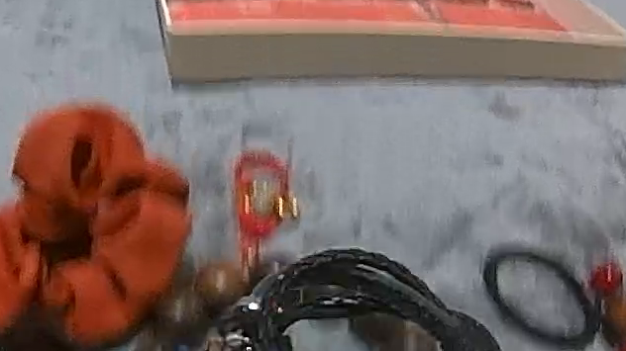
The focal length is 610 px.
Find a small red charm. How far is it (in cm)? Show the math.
Position in the image: (261, 194)
Endpoints: (233, 211), (298, 203)
Span in the image = √((298 − 233)² + (211 − 203)²) = 65 px
Actual span ≈ 2.9 cm
Distance from the camera = focal length × actual span ÷ span in the image = 610 × 2.9 ÷ 65 = 27.2 cm
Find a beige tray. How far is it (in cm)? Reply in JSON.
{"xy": [395, 60], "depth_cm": 33.8}
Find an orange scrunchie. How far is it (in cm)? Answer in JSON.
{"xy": [63, 238], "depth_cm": 21.0}
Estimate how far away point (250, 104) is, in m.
0.322
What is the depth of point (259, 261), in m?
0.223
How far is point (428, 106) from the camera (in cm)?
32.6
